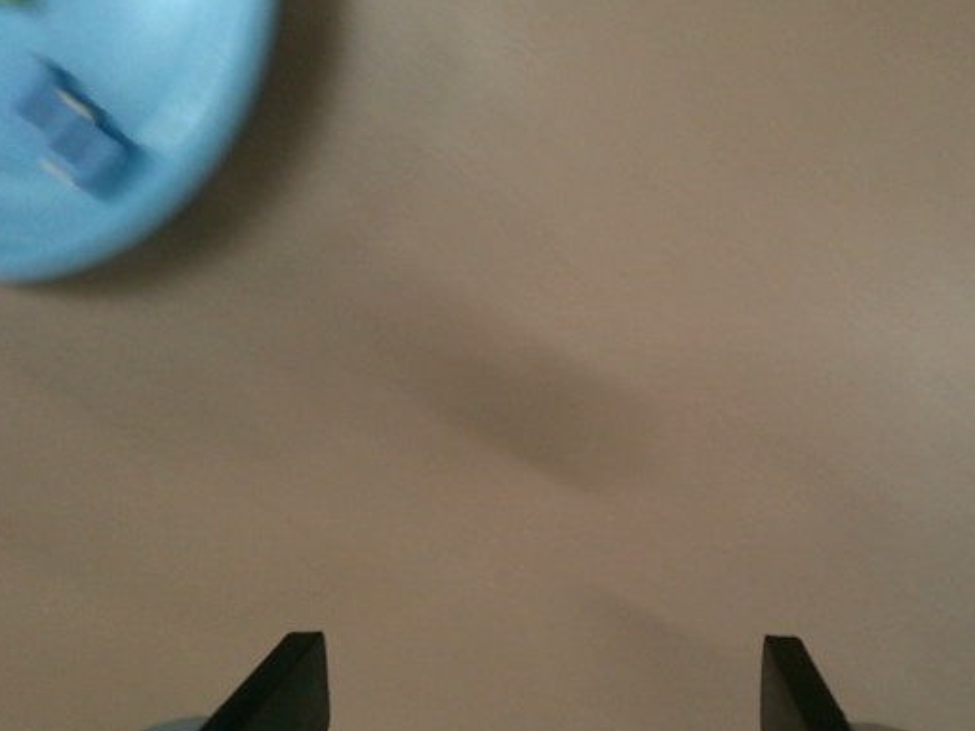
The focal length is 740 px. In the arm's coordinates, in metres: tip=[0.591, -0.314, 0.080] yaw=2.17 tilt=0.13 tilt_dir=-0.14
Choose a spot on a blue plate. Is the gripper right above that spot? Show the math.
Blue plate: at (155, 23)
Where the gripper would land: (581, 537)
Offset right in the picture ≈ -0.124 m
Offset up in the picture ≈ 0.164 m
Picture right, in the arm's axes = (cos(yaw), sin(yaw)) = (cos(2.17), sin(2.17)) = (-0.564, 0.826)
Picture up, in the arm's axes = (-sin(yaw), cos(yaw)) = (-0.826, -0.564)
Move = offset right × picture right + offset up × picture up = -0.124 × (-0.564, 0.826) + 0.164 × (-0.826, -0.564) = (-0.066, -0.195) m
New position = tip + move = (0.591, -0.314) + (-0.066, -0.195) = (0.525, -0.509) m
Distance to move = √((-0.066)² + (-0.195)²) = 0.206 m
Lined up (within 0.02 m)? 0.206 ≥ 0.02, so no
